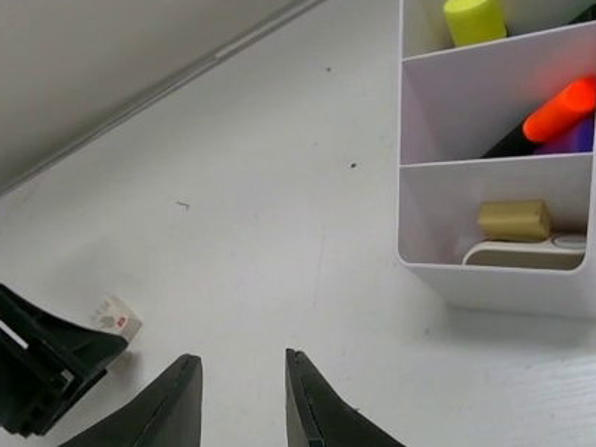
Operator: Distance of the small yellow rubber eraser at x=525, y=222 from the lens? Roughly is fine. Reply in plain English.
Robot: From where the picture was taken, the small yellow rubber eraser at x=525, y=222 is about 291 millimetres away.
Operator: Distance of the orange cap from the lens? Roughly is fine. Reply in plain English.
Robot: From where the picture was taken, the orange cap is about 261 millimetres away.
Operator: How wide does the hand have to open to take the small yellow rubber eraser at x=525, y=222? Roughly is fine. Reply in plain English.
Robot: The real width of the small yellow rubber eraser at x=525, y=222 is roughly 21 millimetres.
